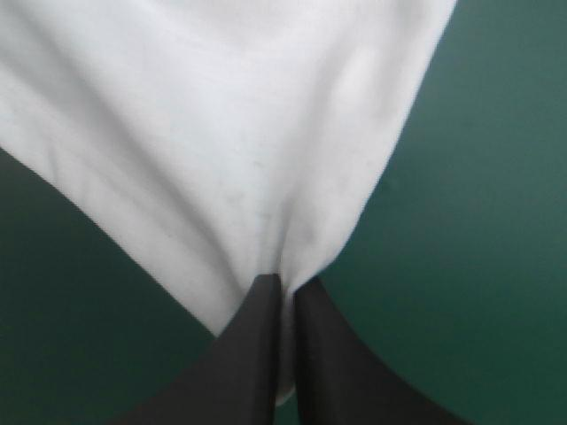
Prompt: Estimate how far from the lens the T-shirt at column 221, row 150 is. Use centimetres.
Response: About 14.8 cm from the camera.

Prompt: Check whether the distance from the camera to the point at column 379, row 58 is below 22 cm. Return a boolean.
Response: True

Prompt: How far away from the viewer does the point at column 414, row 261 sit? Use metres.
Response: Somewhere near 0.174 m.

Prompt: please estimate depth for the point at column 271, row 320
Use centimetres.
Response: Its depth is about 9.3 cm.

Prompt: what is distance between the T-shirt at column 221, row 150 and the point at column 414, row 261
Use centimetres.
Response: ~8.8 cm

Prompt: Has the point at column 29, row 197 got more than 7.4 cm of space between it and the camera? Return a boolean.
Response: True

